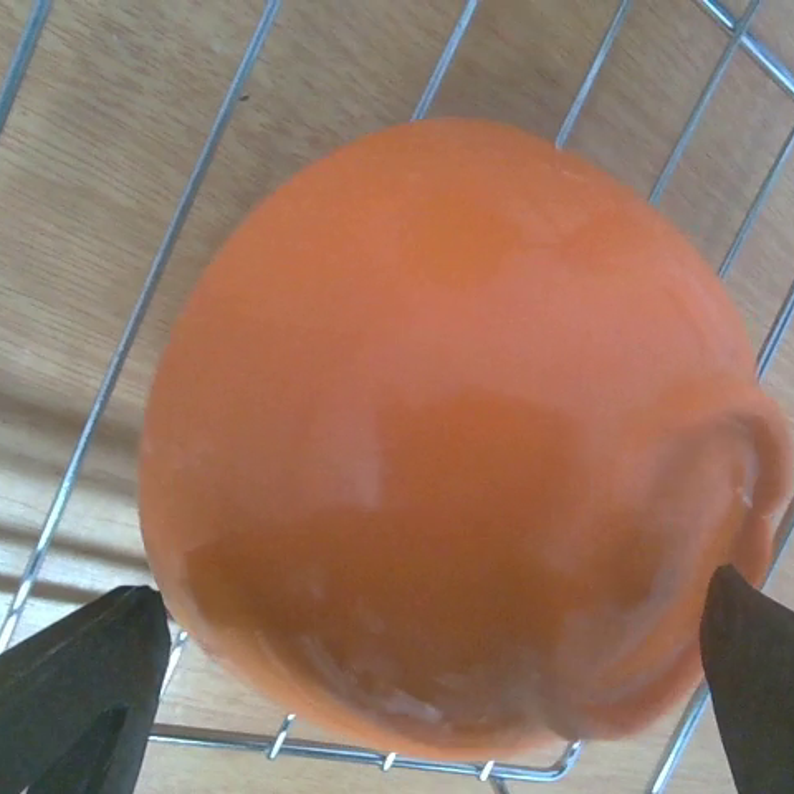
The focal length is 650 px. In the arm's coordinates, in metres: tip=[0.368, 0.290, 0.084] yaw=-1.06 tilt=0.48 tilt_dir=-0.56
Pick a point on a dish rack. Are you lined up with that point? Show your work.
Dish rack: pixel (353, 753)
Spot straight below the gripper: (313, 468)
Offset right in the picture ~ 0.007 m
Offset up in the picture ~ -0.086 m
Picture right, in the arm's axes = (cos(yaw), sin(yaw)) = (cos(-1.06), sin(-1.06)) = (0.489, -0.872)
Picture up, in the arm's axes = (-sin(yaw), cos(yaw)) = (0.872, 0.489)
Move = offset right * picture right + offset up * picture up = 0.007 * (0.489, -0.872) + (-0.086) * (0.872, 0.489) = (-0.072, -0.048) m
New position = tip + move = (0.368, 0.290) + (-0.072, -0.048) = (0.296, 0.242) m
Length of the move = sqrt((-0.072)**2 + (-0.048)**2) = 0.087 m
Lined up (within 0.02 m)? 0.087 >= 0.02, so no
